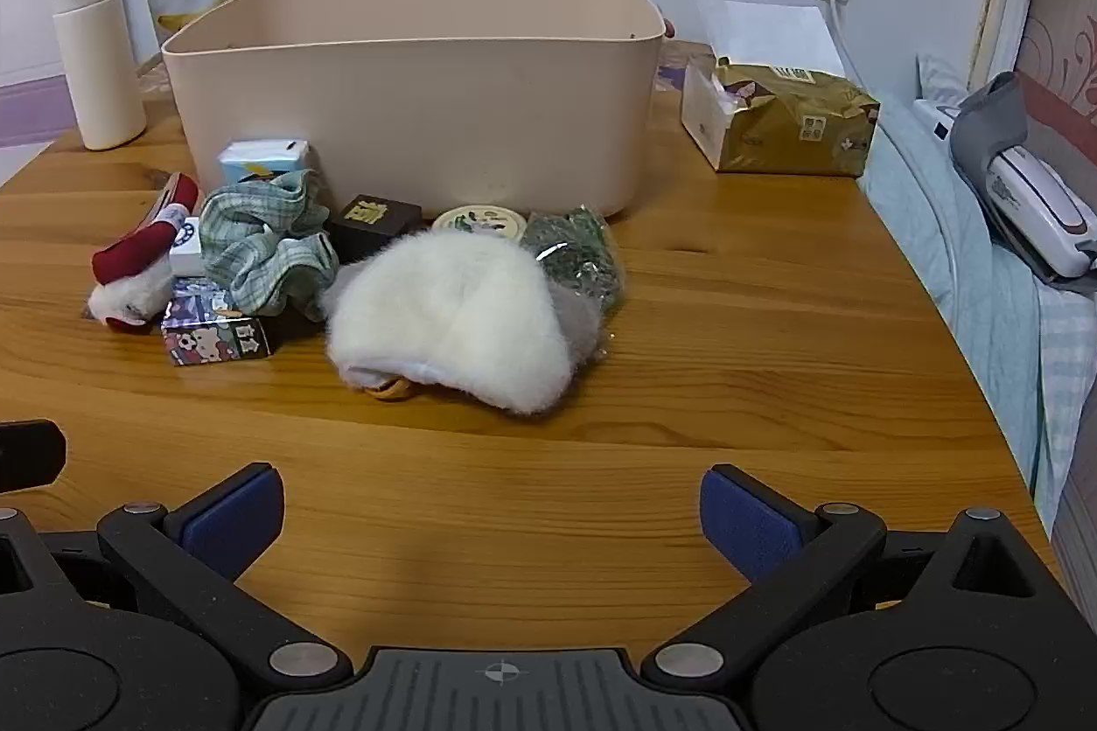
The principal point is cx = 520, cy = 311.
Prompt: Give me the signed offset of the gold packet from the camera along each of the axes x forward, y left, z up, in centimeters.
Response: (42.2, -21.1, 14.0)

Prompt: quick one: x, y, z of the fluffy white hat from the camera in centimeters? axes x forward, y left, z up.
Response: (25.6, 2.1, -0.4)

